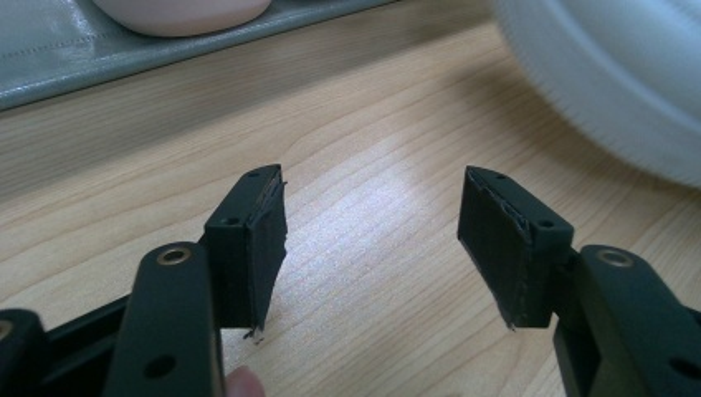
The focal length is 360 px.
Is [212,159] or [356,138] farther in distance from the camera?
[356,138]

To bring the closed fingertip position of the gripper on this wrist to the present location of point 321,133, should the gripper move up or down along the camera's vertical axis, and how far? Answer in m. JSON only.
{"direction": "up", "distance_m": 0.028}

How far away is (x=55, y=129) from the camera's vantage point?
0.151 m

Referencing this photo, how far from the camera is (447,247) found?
0.530 ft

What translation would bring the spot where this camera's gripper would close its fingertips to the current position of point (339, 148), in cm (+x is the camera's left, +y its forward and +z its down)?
(1.0, 7.0, -2.0)

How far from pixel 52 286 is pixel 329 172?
0.112 m

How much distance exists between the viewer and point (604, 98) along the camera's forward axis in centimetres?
17.4

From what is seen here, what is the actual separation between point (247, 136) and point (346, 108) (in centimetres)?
5.5

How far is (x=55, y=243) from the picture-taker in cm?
12.9

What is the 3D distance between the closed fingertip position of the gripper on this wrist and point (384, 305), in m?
0.059

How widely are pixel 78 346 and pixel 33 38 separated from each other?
0.576 feet

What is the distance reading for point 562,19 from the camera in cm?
16.6

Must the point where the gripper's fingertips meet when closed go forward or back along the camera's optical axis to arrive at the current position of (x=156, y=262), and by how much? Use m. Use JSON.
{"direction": "back", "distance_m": 0.037}

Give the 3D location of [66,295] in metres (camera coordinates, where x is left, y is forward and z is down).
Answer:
(0.097, 0.122, 0.033)

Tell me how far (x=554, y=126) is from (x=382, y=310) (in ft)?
0.538

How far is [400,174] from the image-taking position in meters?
0.177

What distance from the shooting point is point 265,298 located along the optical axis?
0.286 feet

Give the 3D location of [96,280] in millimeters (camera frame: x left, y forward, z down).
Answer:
(90, 126, 29)

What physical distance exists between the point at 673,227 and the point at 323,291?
0.653ft

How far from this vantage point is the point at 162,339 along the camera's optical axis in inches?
2.11

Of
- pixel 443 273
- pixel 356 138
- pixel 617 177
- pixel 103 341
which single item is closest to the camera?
pixel 103 341

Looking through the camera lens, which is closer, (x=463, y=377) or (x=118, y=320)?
(x=118, y=320)

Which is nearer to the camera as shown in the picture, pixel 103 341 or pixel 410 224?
pixel 103 341

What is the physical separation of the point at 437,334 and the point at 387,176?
2.94 inches

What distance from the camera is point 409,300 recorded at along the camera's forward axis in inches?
5.73

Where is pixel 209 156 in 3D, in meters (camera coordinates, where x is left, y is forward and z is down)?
(0.063, 0.160, -0.019)

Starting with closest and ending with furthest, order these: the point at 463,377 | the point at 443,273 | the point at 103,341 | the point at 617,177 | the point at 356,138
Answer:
1. the point at 103,341
2. the point at 463,377
3. the point at 443,273
4. the point at 356,138
5. the point at 617,177
